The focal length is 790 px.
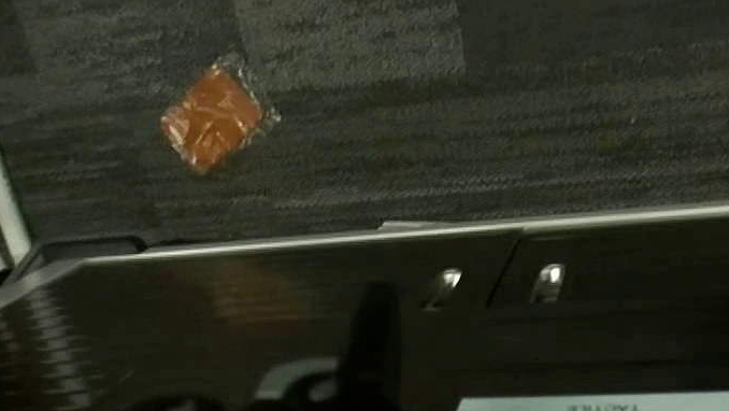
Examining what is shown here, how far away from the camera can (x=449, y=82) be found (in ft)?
3.745

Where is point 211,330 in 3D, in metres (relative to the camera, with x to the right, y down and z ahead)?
(-0.145, 0.122, 0.779)

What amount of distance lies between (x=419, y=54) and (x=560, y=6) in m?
0.207

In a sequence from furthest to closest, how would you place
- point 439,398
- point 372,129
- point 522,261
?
point 372,129
point 522,261
point 439,398

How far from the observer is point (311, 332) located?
2.362ft

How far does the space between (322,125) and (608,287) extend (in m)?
0.629

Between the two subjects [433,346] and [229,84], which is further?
[229,84]

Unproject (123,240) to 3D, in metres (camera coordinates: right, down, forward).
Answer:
(-0.348, 0.054, 1.216)

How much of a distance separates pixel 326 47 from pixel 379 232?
0.297 meters

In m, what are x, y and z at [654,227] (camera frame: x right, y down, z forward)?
(0.326, 0.023, 0.856)

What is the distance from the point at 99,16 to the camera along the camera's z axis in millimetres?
1283

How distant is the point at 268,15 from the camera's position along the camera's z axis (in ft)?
3.917

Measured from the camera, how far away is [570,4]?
105.9 cm

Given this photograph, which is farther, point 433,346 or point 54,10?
point 54,10

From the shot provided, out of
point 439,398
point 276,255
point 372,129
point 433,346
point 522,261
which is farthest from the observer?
point 372,129

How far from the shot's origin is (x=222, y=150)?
1286mm

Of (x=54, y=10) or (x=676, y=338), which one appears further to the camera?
(x=54, y=10)

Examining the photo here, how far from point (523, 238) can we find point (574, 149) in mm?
267

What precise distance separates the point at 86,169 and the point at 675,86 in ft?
3.073

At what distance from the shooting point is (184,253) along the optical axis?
3.636 ft

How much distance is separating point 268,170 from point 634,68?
57.4 cm

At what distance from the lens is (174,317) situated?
84.0 centimetres

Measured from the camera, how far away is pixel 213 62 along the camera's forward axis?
1243mm
